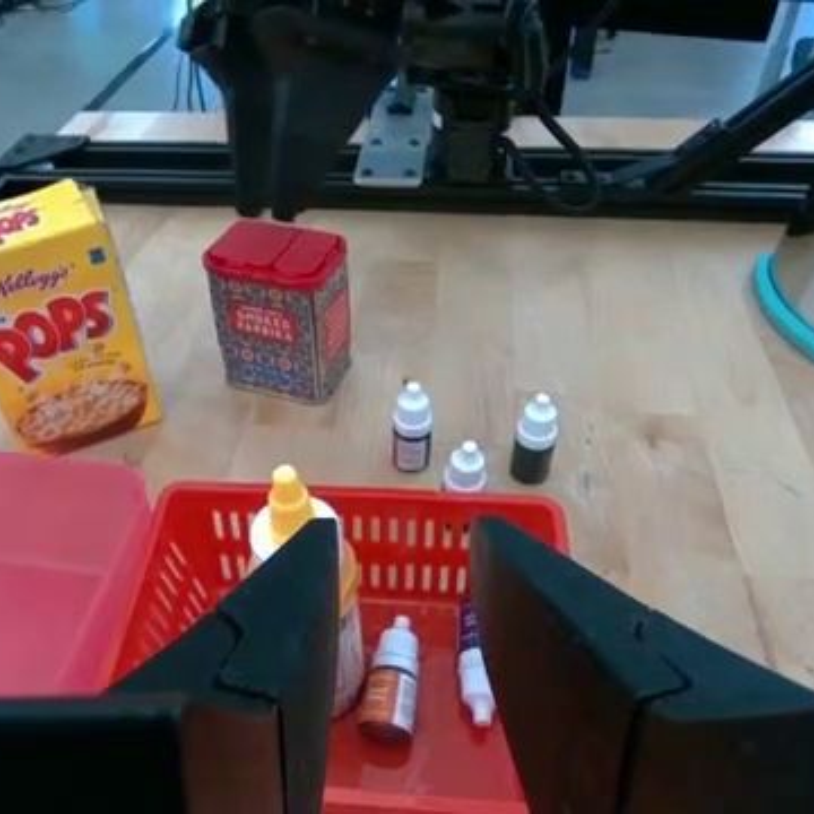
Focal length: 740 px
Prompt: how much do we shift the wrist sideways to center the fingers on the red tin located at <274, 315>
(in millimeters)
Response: 39 mm left

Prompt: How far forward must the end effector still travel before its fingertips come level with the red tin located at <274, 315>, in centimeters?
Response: 26.2 cm

